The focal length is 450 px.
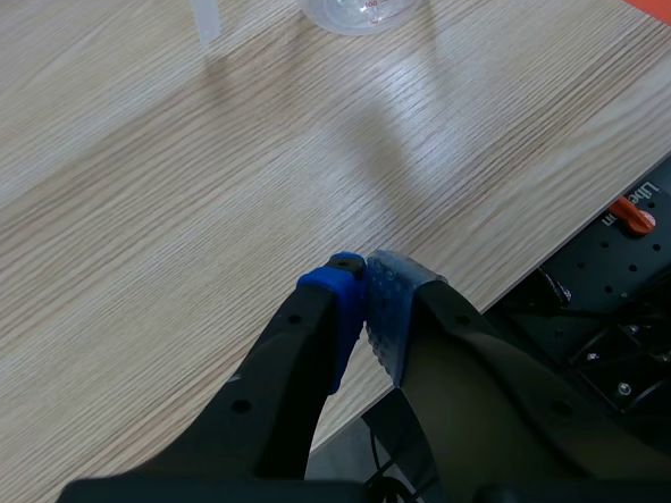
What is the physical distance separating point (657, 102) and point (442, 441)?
20.7 cm

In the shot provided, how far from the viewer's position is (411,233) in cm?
19.9

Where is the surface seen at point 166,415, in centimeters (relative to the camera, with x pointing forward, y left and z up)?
(18.5, 7.1, -6.9)

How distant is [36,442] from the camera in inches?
7.45

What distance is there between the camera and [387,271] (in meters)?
0.098

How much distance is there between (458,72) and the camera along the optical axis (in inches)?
9.01

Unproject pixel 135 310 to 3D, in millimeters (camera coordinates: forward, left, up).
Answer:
(206, 93, -28)

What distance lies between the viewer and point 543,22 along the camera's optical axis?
0.232m

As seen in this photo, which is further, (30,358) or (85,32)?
(85,32)

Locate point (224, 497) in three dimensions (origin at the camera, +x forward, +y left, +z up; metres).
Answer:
(0.042, 0.011, -0.023)

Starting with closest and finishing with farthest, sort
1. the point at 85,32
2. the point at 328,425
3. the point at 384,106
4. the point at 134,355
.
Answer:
the point at 328,425 < the point at 134,355 < the point at 384,106 < the point at 85,32

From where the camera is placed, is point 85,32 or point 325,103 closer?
point 325,103

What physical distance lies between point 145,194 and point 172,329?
0.076 m

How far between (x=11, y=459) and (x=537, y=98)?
0.289 meters

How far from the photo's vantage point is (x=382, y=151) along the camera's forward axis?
0.715 feet

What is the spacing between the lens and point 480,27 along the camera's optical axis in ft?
0.779

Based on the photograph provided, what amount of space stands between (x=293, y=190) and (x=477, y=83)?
0.351 ft

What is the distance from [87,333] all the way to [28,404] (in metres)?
0.039

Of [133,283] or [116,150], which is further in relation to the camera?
[116,150]

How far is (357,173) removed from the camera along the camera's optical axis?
216mm

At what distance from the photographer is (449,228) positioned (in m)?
0.198

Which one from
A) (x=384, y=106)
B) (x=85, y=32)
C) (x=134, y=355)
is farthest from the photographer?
(x=85, y=32)

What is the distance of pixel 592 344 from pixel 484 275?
0.241 m
